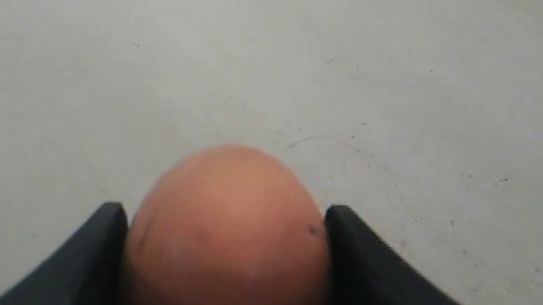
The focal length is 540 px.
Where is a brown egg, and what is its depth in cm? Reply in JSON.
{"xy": [225, 269], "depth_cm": 8.6}
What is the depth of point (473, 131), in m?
0.22
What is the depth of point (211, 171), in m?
0.10
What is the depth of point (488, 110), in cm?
23.0
